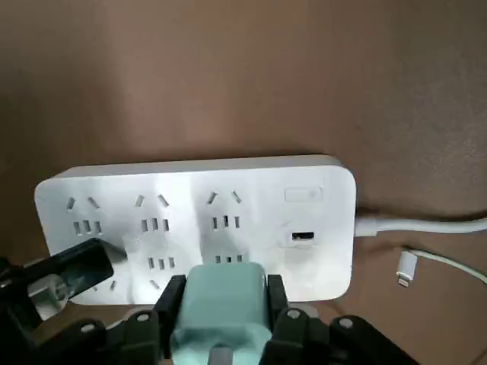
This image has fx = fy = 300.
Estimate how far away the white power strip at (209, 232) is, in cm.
17.7
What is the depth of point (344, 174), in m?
0.159
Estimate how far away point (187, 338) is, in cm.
11.4
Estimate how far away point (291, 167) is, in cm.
15.8
